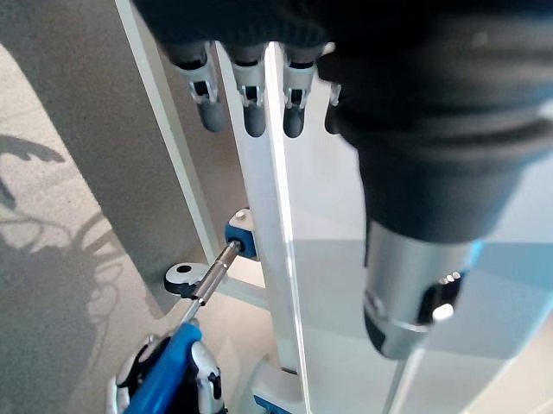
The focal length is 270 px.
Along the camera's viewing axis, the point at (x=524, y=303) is 179 mm out.
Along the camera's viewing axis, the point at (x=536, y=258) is 162 mm out.
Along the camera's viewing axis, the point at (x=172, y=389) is 212 mm out.
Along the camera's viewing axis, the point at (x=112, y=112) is 515 mm out.
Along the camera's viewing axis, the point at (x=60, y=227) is 481 mm out.
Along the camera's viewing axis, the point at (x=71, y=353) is 540 mm out.
